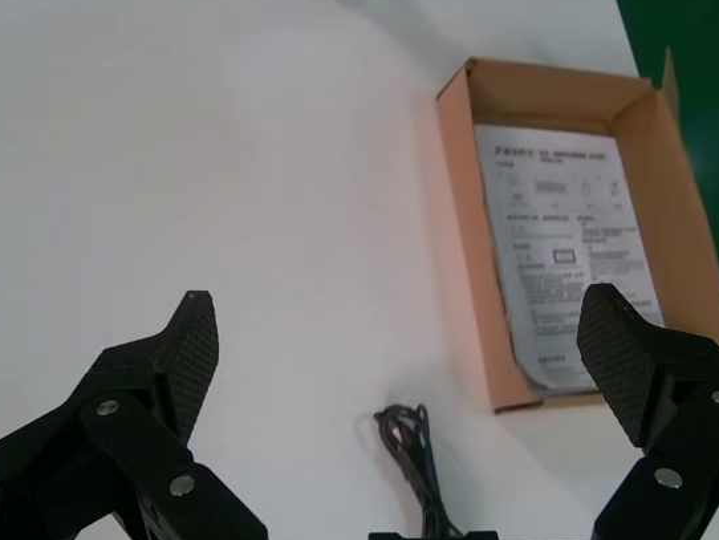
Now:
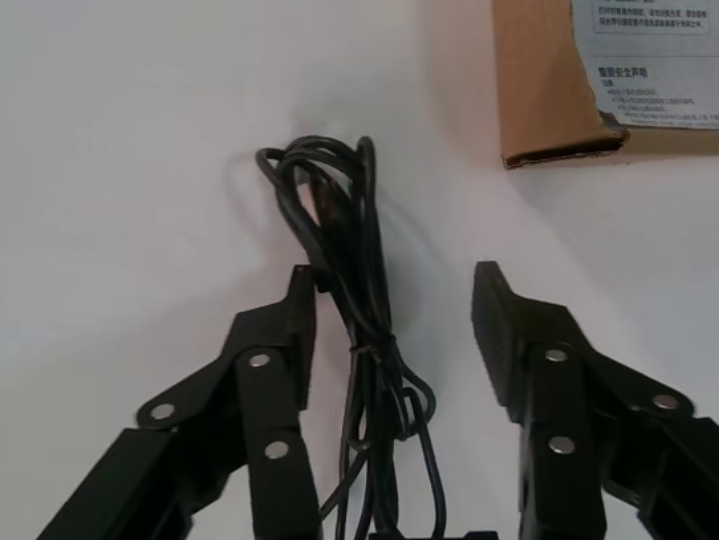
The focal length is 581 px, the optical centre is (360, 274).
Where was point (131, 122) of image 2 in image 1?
[313, 395]
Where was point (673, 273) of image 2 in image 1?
[602, 471]
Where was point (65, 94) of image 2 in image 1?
[286, 383]
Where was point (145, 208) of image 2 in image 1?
[317, 436]
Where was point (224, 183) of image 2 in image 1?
[353, 423]
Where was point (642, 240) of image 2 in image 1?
[579, 451]
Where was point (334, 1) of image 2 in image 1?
[402, 333]
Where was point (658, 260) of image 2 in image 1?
[591, 463]
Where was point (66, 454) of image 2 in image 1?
out of view
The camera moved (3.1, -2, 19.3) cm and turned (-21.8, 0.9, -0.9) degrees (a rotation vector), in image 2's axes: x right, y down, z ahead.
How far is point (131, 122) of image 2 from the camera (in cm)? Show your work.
Match in image 1: (313, 395)
Lens distortion: small
Without the rotation = (313, 395) rotated by (21.8, -0.9, 0.9) degrees = (304, 170)
Parallax in x = 304 - 131 = 173 px
Pixels from centre = 304 - 360 = -56 px
Depth = (focal length · move right - pixels from centre · move ahead) / parallax = (581 · 3.1 - (-56) · 19.3) / 173 = (1801.1 - (-1080.8)) / 173 = 2881.9 / 173 = 16.7 cm
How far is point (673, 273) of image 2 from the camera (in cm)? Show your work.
Match in image 1: (602, 471)
Lens distortion: small
Without the rotation = (602, 471) rotated by (21.8, -0.9, 0.9) degrees = (578, 246)
Parallax in x = 578 - 673 = -95 px
Pixels from centre = 578 - 360 = 218 px
Depth = (focal length · move right - pixels from centre · move ahead) / parallax = (581 · 3.1 - 218 · 19.3) / (-95) = (1801.1 - 4207.4) / (-95) = -2406.3 / (-95) = 25.3 cm
